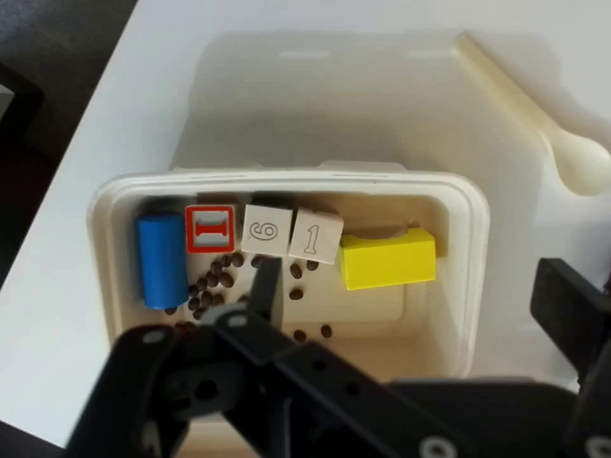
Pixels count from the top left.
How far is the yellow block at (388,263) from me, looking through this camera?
approximately 30.1 cm
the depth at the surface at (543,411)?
approximately 8.6 cm
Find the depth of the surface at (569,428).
approximately 7.2 cm
